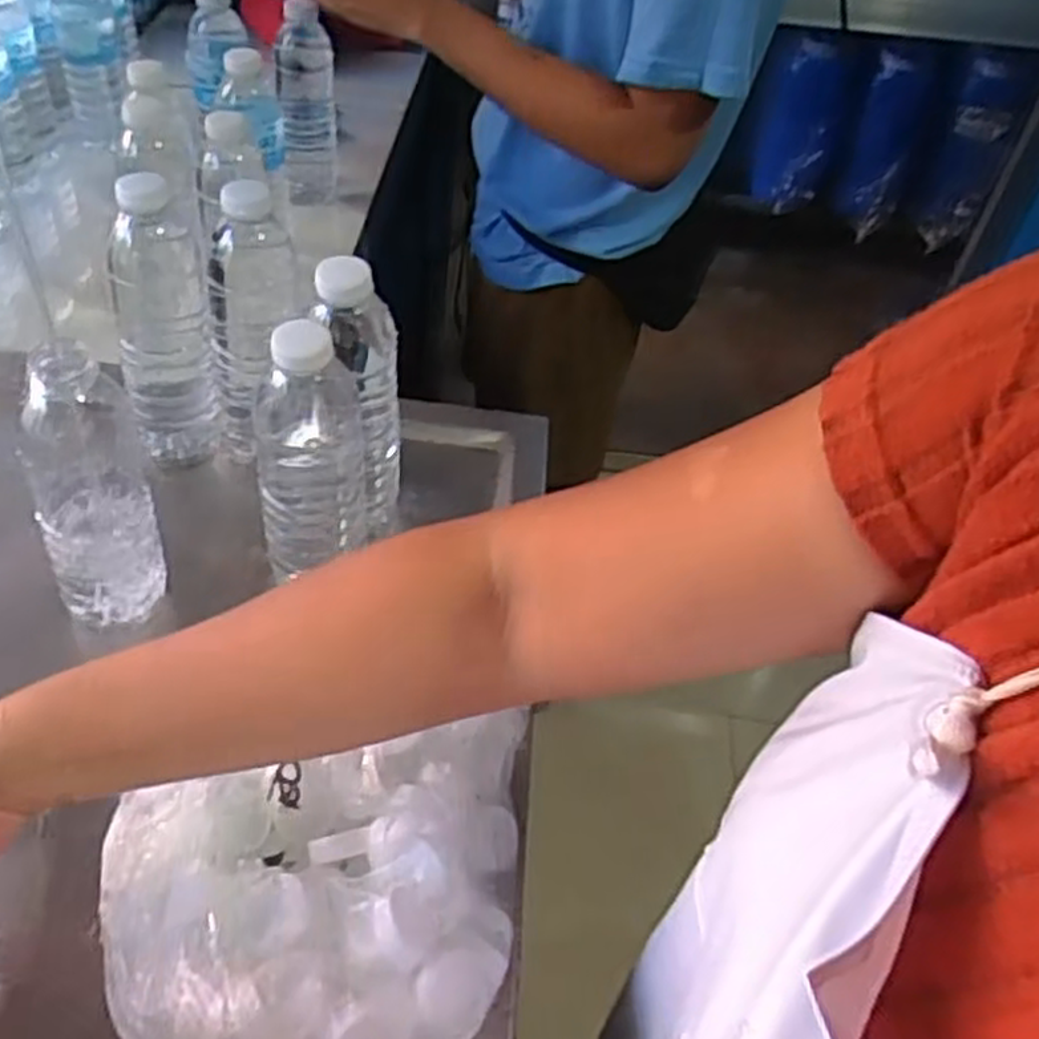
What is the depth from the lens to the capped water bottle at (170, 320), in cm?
63.6
